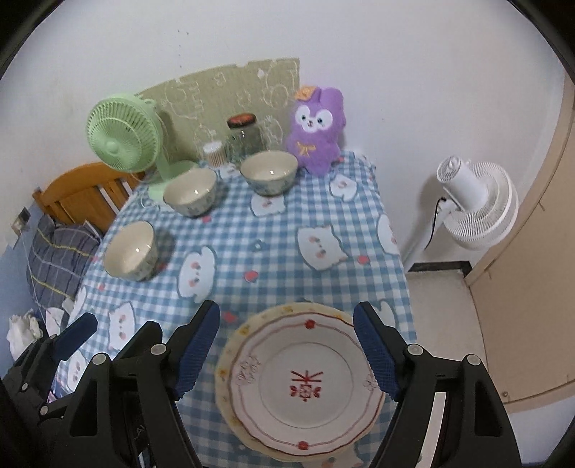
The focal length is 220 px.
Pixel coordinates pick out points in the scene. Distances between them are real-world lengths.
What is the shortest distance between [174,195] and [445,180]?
67.4 cm

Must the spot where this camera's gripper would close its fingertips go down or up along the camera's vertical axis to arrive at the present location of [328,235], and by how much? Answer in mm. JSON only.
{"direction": "up", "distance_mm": 58}

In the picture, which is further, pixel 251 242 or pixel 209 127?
pixel 209 127

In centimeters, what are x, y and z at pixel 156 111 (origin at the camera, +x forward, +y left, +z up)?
(42.4, 33.5, 35.0)

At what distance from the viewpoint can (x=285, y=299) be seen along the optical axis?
335 mm

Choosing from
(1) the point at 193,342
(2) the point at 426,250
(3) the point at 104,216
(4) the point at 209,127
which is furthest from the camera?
(2) the point at 426,250

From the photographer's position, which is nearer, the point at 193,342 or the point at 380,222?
the point at 193,342

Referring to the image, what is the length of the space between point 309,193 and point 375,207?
0.146 metres

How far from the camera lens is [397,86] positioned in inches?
16.12

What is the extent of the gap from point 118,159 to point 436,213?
2.782ft

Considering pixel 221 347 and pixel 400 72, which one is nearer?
pixel 221 347

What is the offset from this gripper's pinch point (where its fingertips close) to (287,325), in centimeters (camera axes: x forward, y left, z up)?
(13.4, -0.1, -6.1)

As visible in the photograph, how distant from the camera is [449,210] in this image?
20.35 inches

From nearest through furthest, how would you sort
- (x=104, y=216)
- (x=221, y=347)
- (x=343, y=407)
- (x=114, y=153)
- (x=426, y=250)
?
1. (x=343, y=407)
2. (x=221, y=347)
3. (x=114, y=153)
4. (x=104, y=216)
5. (x=426, y=250)

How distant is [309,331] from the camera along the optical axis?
10.30 inches

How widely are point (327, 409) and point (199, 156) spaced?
705 mm

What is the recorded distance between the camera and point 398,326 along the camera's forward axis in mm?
287

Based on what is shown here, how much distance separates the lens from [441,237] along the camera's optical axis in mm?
887

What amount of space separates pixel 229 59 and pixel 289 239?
46.8cm

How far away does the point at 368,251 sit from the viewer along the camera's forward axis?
0.379 metres

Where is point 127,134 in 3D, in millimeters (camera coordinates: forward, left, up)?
(320, 321, 228)

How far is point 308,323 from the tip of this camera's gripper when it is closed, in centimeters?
14.7

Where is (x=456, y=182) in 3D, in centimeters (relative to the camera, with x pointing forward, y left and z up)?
(42.5, -43.7, 16.4)

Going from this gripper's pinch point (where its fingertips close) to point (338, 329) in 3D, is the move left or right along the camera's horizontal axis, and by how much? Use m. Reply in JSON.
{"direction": "right", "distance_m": 0.063}

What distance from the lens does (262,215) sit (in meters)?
0.451

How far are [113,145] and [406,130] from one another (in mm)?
752

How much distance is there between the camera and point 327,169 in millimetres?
507
